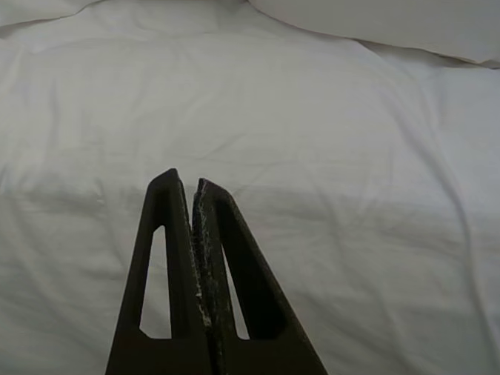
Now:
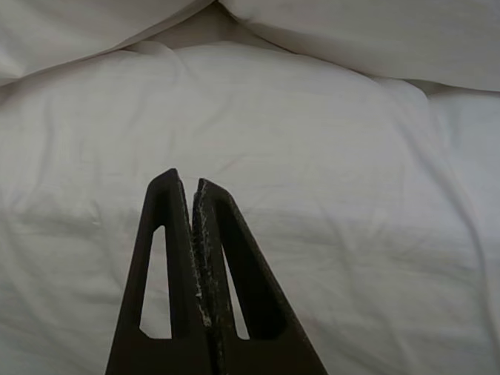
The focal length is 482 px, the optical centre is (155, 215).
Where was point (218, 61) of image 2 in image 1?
[216, 48]
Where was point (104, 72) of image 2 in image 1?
[106, 58]
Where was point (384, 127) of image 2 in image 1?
[375, 109]
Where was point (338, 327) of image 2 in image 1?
[330, 300]
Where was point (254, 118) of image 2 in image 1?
[250, 100]
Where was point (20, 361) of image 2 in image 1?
[25, 337]
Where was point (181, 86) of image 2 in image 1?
[181, 70]
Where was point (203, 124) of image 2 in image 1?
[201, 106]
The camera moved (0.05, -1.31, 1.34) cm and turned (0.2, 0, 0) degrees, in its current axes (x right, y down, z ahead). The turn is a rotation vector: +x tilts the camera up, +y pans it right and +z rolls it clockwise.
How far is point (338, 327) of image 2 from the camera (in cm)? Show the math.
In image 1: (330, 300)
Lens distortion: small
With the camera's turn undone = (330, 300) rotated by (-0.2, 0, 0) degrees = (330, 302)
Disparity in y = 302 - 327 = -25 px
Pixels from centre = 302 - 215 = 87 px
Depth = (focal length * move down - pixels from centre * move ahead) / disparity = (482 * (-1.31) - 87 * 1.34) / (-25) = (-631.42 - 116.58) / (-25) = -748 / (-25) = 29.9 cm
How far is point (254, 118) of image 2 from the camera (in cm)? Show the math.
In image 1: (250, 100)
Lens distortion: small
With the camera's turn undone = (250, 100) rotated by (-0.2, 0, 0) degrees = (250, 102)
Disparity in y = 102 - 118 = -16 px
Pixels from centre = 102 - 215 = -113 px
Depth = (focal length * move down - pixels from centre * move ahead) / disparity = (482 * (-1.31) - (-113) * 1.34) / (-16) = (-631.42 - (-151.42)) / (-16) = -480 / (-16) = 30.0 cm
